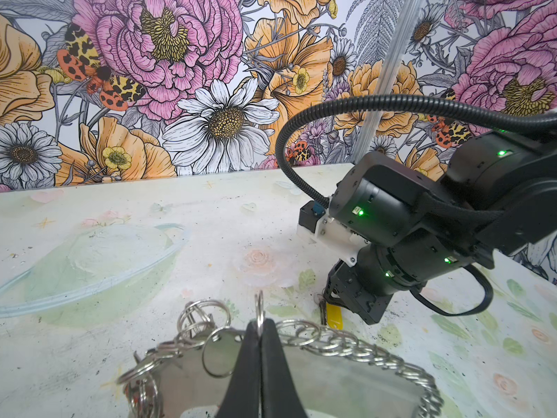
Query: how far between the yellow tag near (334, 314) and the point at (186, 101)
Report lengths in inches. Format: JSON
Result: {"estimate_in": 21.4}
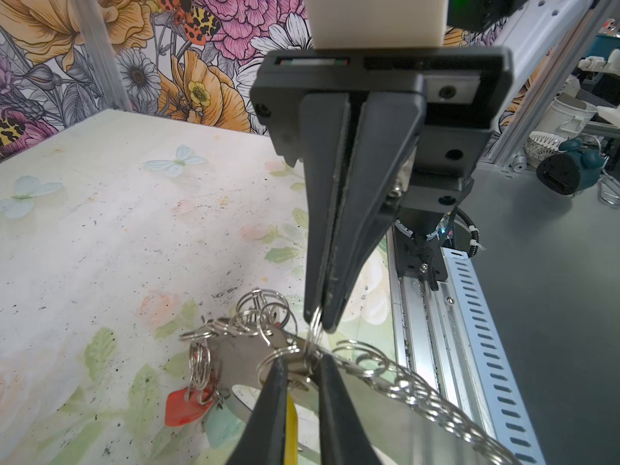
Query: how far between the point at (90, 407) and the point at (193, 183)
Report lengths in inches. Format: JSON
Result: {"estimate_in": 13.3}
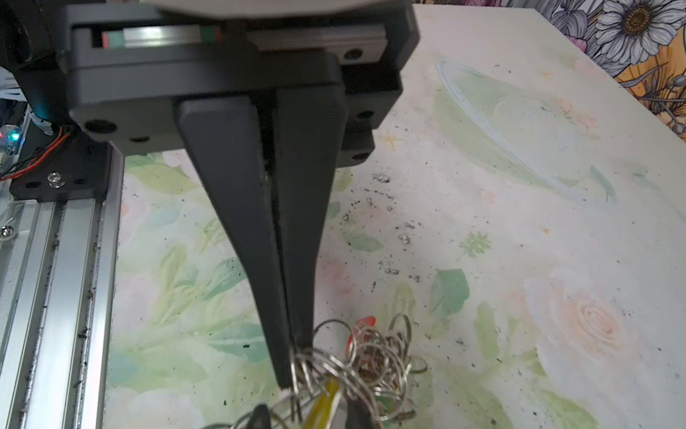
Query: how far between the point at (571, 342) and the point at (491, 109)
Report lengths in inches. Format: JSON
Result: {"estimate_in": 11.3}
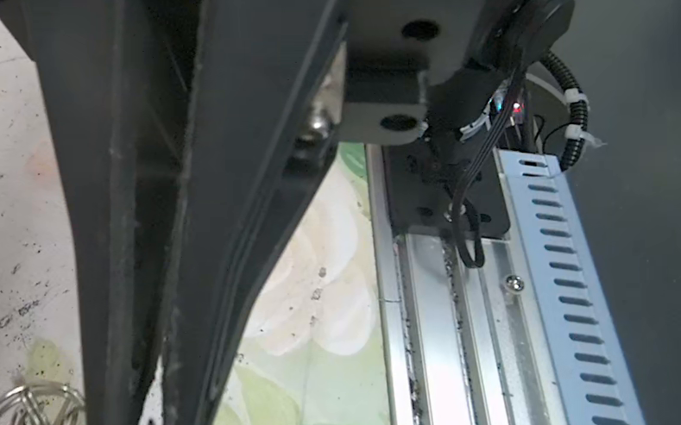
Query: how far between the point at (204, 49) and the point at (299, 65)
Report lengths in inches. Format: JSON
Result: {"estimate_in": 0.6}
